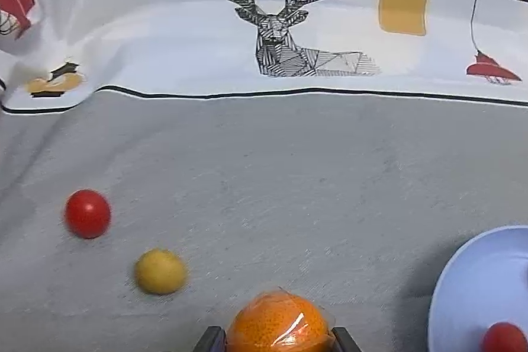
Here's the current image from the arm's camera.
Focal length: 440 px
the yellow fruit at column 161, row 272 width	1.1 inches
distance from camera to the red fruit at column 503, row 341	9.3 inches
more remote of the orange fruit at column 279, row 338 and the yellow fruit at column 161, row 272	the yellow fruit
